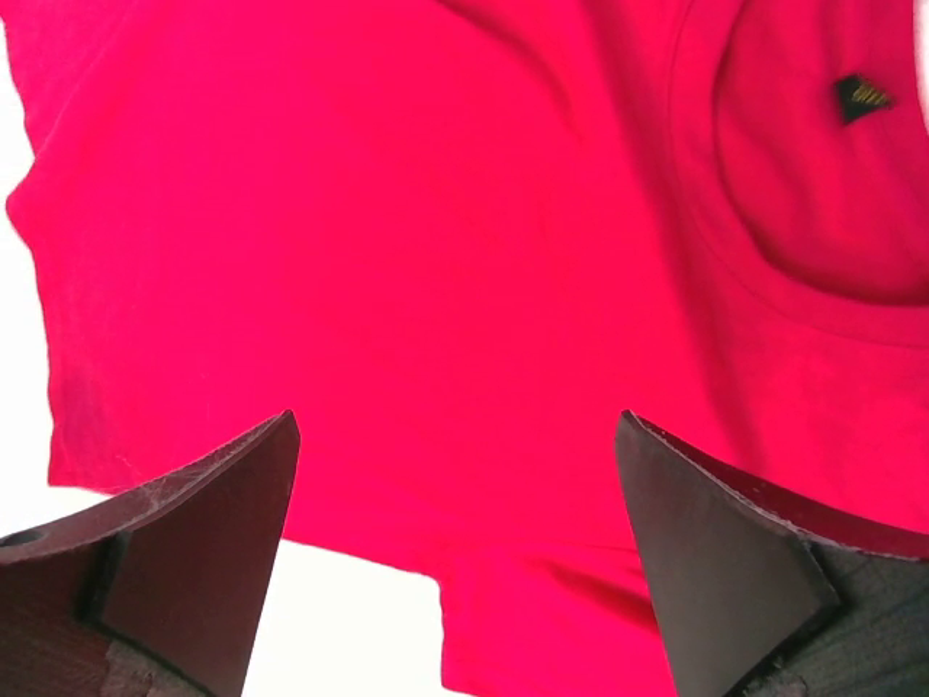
Input: To tow the small dark label at <864, 96> toward the nearer side edge of the picture, do you pull it right?
[A] no [B] yes
Output: [B] yes
Input: From the point of view of a person staring straight into this camera, is the collar at <727, 241> toward their right or left?
[A] left [B] right
Output: [A] left
